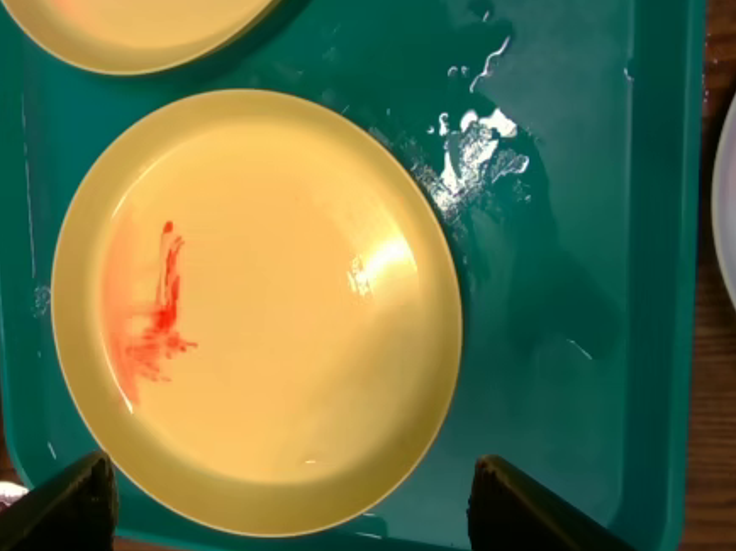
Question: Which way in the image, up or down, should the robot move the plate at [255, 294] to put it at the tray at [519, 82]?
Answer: Up

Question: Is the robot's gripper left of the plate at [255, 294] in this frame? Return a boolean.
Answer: False

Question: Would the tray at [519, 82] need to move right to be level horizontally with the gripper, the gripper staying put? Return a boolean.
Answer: False

